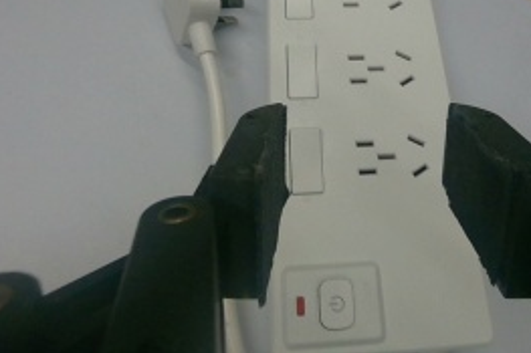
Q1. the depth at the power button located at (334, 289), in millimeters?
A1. 167

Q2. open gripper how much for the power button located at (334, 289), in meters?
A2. 0.012

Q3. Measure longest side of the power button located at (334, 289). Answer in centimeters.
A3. 1.8

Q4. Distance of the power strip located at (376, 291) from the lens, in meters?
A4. 0.168

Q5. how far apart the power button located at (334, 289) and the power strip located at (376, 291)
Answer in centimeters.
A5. 1.7

